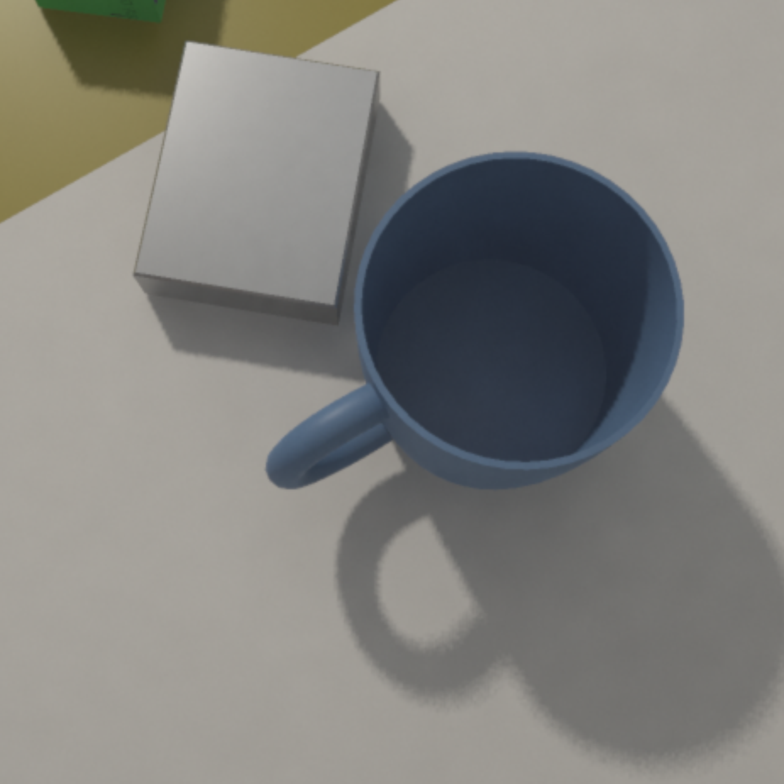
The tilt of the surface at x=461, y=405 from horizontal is 0°.
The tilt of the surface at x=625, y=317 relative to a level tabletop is 86°.
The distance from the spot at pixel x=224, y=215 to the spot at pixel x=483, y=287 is 77 millimeters.
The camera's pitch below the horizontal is 78°.
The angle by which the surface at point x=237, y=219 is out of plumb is 90°.
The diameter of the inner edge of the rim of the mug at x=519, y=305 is 73 millimeters.
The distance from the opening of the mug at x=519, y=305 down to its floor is 65 millimeters.
